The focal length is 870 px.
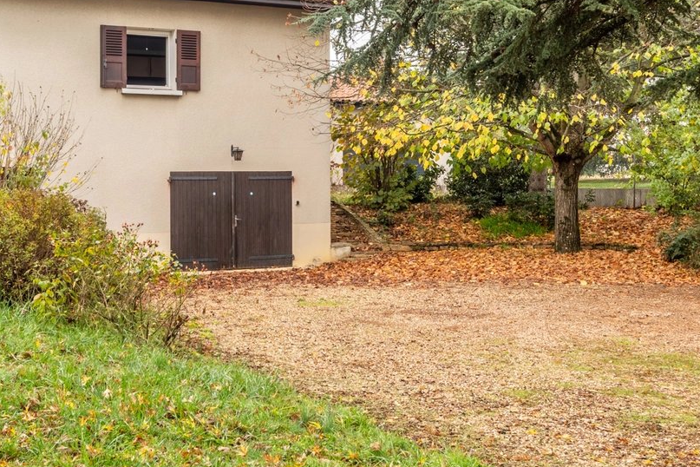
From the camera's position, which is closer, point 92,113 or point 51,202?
point 51,202

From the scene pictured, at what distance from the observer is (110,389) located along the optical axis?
16.6 feet

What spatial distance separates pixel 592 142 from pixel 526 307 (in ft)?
19.3

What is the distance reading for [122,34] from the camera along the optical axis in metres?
13.1

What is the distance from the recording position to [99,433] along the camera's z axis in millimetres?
4254

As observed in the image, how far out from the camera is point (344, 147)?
16.8 m

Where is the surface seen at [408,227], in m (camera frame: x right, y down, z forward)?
(1.17, -0.15, 18.97)

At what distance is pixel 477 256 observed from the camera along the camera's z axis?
1613 cm

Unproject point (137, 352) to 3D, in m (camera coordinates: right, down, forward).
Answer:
(-1.54, 0.86, 6.17)

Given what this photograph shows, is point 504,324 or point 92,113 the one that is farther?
point 92,113

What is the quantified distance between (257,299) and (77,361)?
5514 millimetres

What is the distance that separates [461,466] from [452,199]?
53.1 ft

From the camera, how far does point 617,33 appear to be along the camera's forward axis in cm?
726

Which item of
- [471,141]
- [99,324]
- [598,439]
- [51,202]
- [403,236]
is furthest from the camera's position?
[403,236]

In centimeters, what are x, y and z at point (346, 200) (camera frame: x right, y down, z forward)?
(-14, -76, 1931)

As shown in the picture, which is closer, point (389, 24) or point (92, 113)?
point (389, 24)

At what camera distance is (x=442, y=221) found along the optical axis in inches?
775

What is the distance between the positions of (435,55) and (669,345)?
3572mm

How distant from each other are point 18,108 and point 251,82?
152 inches

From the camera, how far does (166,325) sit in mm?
7068

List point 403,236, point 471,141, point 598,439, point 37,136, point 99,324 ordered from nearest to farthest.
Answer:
point 598,439 < point 99,324 < point 37,136 < point 471,141 < point 403,236

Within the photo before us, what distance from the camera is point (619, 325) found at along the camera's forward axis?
31.7 feet

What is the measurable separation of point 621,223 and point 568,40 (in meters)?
13.3
